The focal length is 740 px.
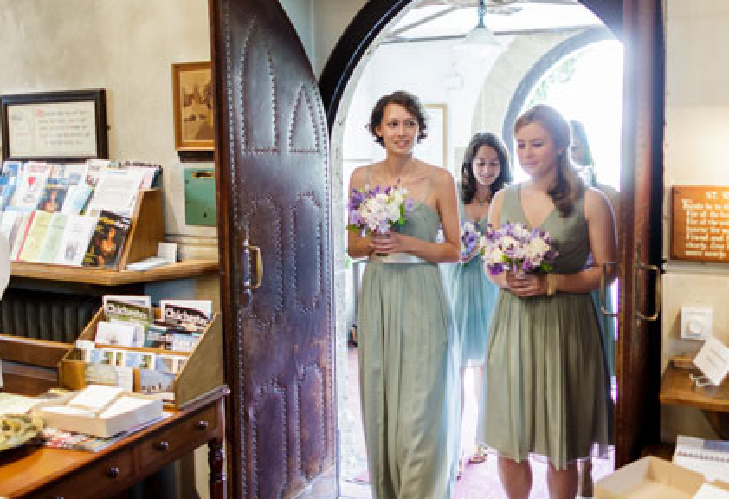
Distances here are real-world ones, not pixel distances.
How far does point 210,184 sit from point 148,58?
69 centimetres

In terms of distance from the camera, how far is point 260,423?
10.2ft

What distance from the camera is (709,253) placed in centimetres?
242

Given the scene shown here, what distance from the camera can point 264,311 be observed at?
307 centimetres

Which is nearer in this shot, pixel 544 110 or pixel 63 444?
pixel 63 444

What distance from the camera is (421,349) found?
3.09 m

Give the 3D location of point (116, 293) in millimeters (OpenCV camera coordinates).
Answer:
(-1132, 199, 3466)

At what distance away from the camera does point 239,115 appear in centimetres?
280

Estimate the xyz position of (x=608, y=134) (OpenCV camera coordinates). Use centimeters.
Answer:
(268, -126, 793)

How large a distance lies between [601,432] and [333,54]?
211 cm

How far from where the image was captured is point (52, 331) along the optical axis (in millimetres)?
3584

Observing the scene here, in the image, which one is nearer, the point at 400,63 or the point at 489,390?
the point at 489,390

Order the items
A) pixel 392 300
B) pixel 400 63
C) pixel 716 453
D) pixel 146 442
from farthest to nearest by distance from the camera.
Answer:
pixel 400 63 > pixel 392 300 > pixel 146 442 > pixel 716 453

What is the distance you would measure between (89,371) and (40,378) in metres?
0.58

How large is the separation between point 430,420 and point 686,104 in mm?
1600

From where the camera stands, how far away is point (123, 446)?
96.1 inches

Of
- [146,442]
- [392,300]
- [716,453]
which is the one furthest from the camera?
[392,300]

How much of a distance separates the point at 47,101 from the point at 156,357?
1.64 metres

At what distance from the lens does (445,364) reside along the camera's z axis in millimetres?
3125

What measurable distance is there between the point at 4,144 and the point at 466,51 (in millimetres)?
5251

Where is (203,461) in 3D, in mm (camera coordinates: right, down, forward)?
(-746, 985, 3544)

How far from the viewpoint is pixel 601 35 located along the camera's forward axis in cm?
744

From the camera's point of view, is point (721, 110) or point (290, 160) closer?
point (721, 110)
